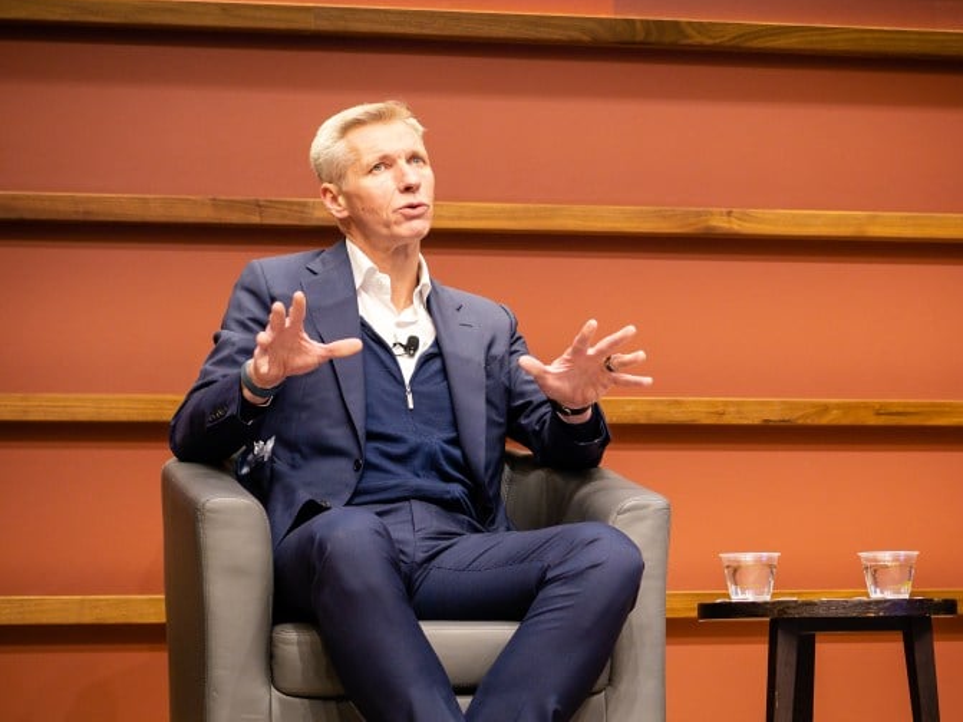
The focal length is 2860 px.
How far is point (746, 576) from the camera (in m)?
5.191
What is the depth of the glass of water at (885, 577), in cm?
522.7
